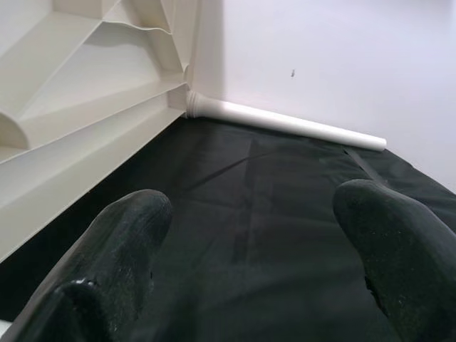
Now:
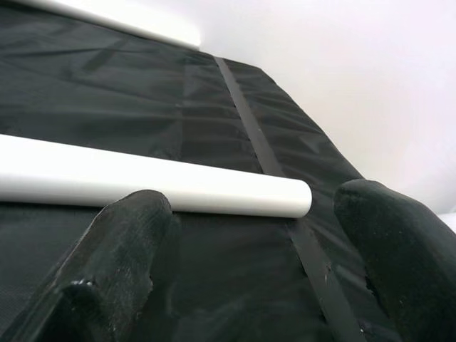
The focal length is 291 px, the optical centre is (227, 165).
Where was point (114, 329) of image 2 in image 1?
on the gripper
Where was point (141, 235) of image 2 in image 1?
on the gripper
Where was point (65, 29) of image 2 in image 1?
[200, 135]
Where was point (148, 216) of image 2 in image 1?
on the gripper
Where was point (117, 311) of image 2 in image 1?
on the gripper
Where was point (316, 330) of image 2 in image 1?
out of view
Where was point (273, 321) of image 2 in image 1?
out of view
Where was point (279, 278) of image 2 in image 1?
out of view
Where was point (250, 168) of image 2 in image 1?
out of view
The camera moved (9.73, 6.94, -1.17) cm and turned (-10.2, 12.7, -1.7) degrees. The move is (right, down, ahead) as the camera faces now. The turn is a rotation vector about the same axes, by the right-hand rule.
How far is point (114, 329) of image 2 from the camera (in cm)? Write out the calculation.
Same point in image 1: it moves with the camera, so can't triangulate
Estimated depth ~ 6.1 cm
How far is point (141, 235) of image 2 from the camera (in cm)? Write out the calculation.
Same point in image 1: it moves with the camera, so can't triangulate
Estimated depth ~ 7.2 cm
